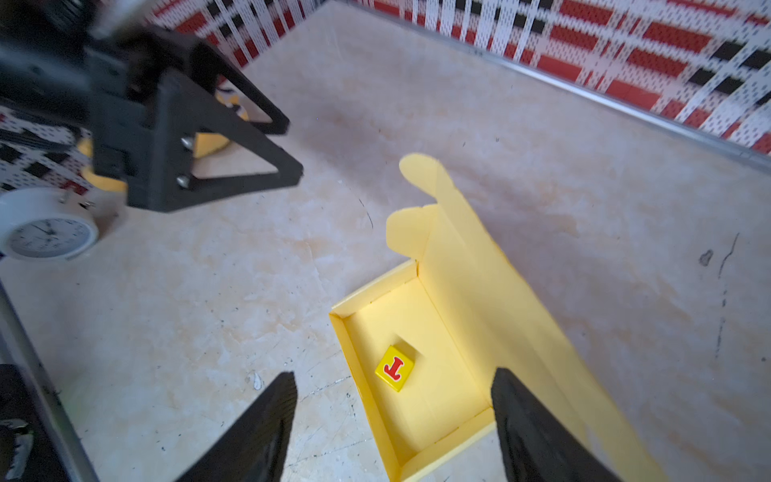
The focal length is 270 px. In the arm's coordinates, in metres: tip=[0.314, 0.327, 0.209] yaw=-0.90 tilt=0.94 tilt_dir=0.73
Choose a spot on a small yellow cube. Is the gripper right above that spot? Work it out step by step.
Small yellow cube: pixel (394, 367)
Spot straight below the gripper: (402, 384)
Offset right in the picture ~ -0.007 m
Offset up in the picture ~ 0.014 m
Picture right, in the arm's axes = (cos(yaw), sin(yaw)) = (cos(-0.90), sin(-0.90)) = (0.622, -0.783)
Picture up, in the arm's axes = (-sin(yaw), cos(yaw)) = (0.783, 0.622)
Move = offset right * picture right + offset up * picture up = -0.007 * (0.622, -0.783) + 0.014 * (0.783, 0.622) = (0.007, 0.014) m
Target = tip + move = (0.314, 0.327) + (0.007, 0.014) = (0.321, 0.341) m
Distance to move = sqrt(0.007**2 + 0.014**2) = 0.016 m
Lined up (within 0.02 m)? 0.016 < 0.02, so yes
